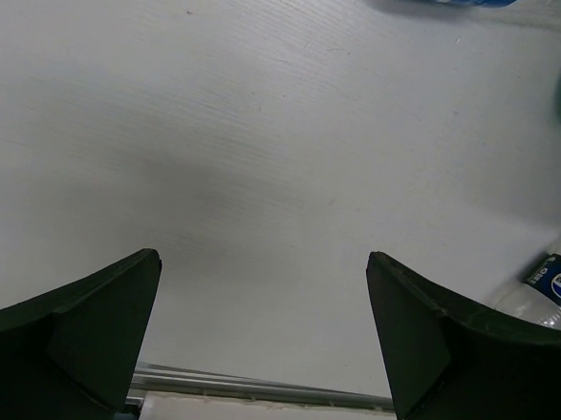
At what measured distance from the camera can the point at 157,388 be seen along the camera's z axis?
362mm

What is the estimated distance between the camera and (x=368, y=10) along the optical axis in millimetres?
256

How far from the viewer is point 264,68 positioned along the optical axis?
25.9 centimetres

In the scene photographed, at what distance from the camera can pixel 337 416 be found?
1.376ft

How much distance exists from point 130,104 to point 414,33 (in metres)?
0.20

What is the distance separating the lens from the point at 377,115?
0.29m

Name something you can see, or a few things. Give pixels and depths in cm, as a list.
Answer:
- dark-label bottle (557, 289): 35.0 cm

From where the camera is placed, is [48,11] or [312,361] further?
[312,361]

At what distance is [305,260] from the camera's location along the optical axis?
329mm

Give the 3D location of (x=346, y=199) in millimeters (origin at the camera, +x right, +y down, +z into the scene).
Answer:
(55, -8, 312)

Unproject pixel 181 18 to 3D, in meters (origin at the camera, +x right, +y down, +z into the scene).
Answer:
(-0.063, -0.121, 0.237)

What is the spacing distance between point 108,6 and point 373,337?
36.0 centimetres

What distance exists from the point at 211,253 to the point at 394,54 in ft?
0.68

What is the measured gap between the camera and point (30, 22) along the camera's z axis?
0.22 metres

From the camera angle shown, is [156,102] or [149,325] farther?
[149,325]

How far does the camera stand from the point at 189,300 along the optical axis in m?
0.32

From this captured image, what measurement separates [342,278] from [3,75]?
0.30m

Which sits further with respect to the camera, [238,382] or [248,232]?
[238,382]
